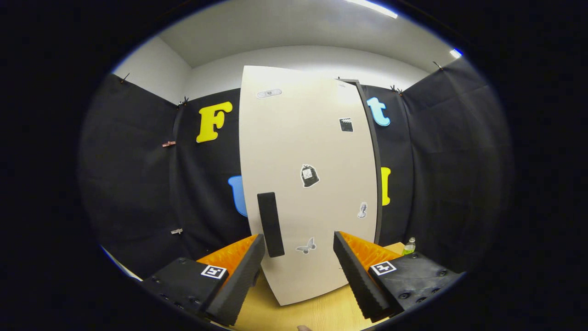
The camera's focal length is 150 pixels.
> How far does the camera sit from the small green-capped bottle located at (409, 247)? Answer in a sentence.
The small green-capped bottle located at (409, 247) sits 48.9 cm from the camera.
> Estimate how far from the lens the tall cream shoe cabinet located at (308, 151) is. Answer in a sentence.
The camera's distance to the tall cream shoe cabinet located at (308, 151) comes out to 33.1 cm.
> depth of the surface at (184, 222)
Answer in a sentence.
The camera sees the surface at (184, 222) at a depth of 69.6 cm.
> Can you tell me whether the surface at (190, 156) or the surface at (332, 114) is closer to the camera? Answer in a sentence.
Out of the surface at (190, 156) and the surface at (332, 114), closest to the camera is the surface at (332, 114).
